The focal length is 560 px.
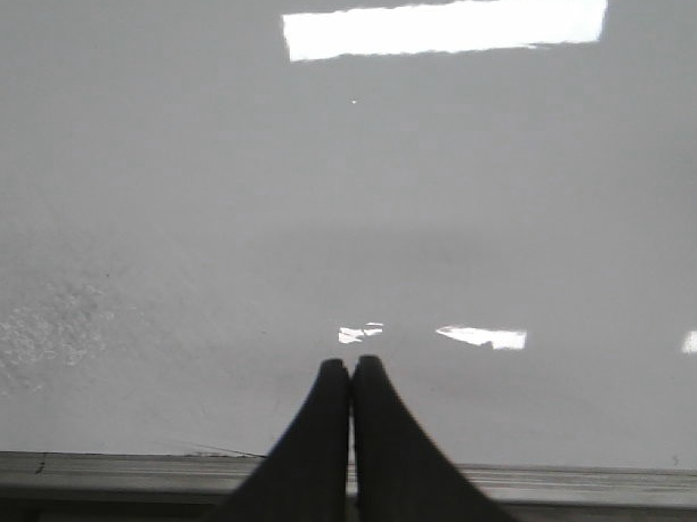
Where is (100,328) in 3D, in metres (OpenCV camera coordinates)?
(-0.145, 0.040, 0.331)

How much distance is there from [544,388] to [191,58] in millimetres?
272

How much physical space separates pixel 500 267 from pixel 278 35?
18.2 centimetres

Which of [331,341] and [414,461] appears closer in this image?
[414,461]

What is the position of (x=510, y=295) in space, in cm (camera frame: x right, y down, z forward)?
(8.7, 1.9, 30.2)

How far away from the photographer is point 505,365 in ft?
0.990

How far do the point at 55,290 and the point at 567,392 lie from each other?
29.6cm

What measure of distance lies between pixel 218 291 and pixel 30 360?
0.121 meters

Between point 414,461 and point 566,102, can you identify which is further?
point 566,102

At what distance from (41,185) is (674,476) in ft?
1.270

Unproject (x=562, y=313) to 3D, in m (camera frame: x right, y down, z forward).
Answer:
(0.114, 0.028, 0.298)

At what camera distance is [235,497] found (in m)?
0.069

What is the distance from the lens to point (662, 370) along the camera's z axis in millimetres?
292

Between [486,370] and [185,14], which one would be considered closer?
[486,370]

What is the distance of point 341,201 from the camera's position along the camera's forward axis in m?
0.315

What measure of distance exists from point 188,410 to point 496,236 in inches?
7.83

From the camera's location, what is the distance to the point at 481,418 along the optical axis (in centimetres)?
30.3

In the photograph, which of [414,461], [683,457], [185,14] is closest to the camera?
[414,461]

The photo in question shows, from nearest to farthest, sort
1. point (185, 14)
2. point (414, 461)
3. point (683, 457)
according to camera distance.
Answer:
point (414, 461) → point (683, 457) → point (185, 14)

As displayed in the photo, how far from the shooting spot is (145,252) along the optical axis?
12.96 inches

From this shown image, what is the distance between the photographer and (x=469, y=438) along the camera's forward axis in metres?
0.303

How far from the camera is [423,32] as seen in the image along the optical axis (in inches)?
12.20

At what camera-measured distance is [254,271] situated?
0.320 meters
